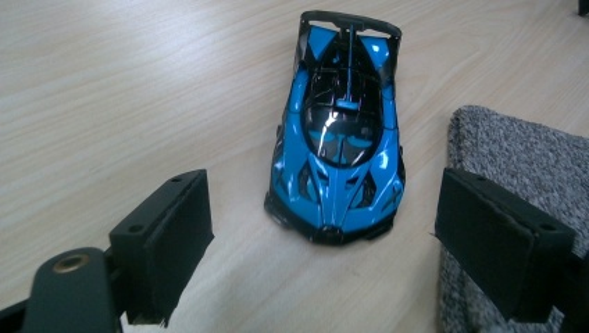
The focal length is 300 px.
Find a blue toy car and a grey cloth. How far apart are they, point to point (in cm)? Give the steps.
Blue toy car: pixel (334, 194), depth ≈ 14.6 cm
Grey cloth: pixel (532, 157), depth ≈ 17.0 cm
Offset in the image plane ≈ 11.8 cm
Depth offset = 17.0 − 14.6 = 2.4 cm
Distance = √(offset in the image plane² + depth offset²) = √(11.8² + 2.4²) = 12.0 cm
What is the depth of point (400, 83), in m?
0.22
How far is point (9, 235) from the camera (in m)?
0.14
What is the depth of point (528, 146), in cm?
17.5
